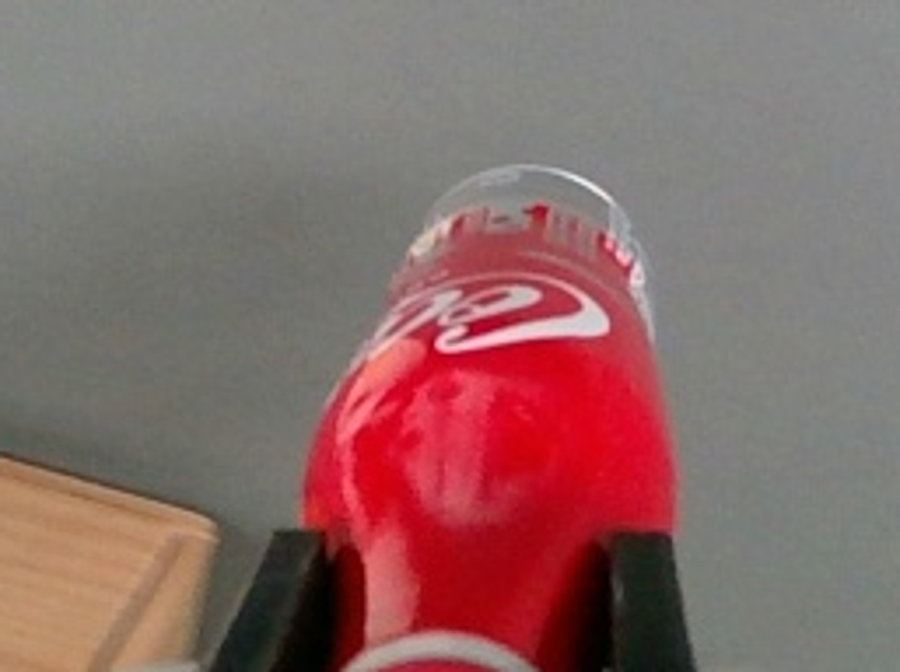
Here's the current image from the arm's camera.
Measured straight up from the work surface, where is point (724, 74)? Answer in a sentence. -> Relative to the work surface, the height of point (724, 74) is 0.0 centimeters.
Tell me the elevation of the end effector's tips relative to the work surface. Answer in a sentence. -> The tool tip's height over the work surface is 44.4 centimeters.
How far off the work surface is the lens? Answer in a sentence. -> The camera is 57.8 centimeters above the work surface.
